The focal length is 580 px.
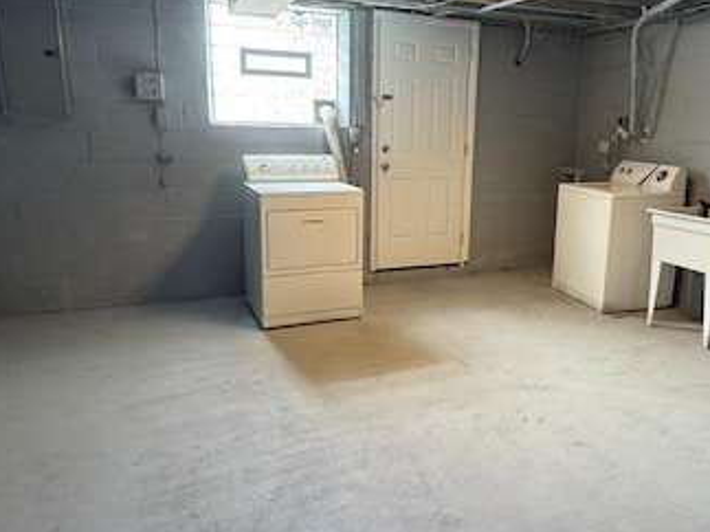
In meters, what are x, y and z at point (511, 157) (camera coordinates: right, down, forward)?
(1.37, -0.95, 4.86)

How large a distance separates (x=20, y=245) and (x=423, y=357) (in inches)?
105

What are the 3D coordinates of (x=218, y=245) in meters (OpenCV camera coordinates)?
(-0.96, -0.16, 4.30)

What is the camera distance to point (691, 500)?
1.93 m

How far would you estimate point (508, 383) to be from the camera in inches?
112

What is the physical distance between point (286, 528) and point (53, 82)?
3128 millimetres

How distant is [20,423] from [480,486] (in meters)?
1.91

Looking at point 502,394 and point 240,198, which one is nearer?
point 502,394

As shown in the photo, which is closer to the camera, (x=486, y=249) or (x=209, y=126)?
(x=209, y=126)

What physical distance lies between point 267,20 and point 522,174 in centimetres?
243

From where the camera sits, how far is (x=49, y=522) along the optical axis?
77.3 inches

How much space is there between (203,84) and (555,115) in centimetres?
292

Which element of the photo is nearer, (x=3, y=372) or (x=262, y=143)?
(x=3, y=372)

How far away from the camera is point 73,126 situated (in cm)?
388

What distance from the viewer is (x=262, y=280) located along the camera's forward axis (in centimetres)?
362

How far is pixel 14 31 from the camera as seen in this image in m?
3.60

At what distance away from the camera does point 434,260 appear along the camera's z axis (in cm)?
482

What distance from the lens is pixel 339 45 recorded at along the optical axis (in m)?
4.33

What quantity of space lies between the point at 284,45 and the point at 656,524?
12.3ft

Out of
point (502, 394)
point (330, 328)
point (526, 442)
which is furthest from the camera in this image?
point (330, 328)

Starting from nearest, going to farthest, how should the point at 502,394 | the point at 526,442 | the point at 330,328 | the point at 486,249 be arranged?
the point at 526,442
the point at 502,394
the point at 330,328
the point at 486,249

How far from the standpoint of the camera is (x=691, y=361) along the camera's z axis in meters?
3.06

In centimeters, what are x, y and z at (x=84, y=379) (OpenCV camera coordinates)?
(-131, 55, 301)
